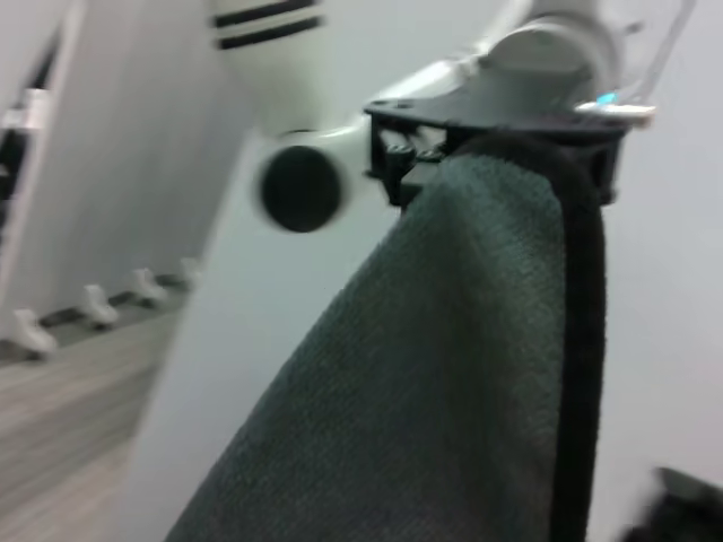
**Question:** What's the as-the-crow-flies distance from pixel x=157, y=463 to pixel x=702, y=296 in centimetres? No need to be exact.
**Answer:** 72 cm

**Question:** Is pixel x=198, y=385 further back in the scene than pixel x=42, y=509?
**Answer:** nope

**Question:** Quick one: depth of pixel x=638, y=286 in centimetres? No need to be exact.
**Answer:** 73 cm

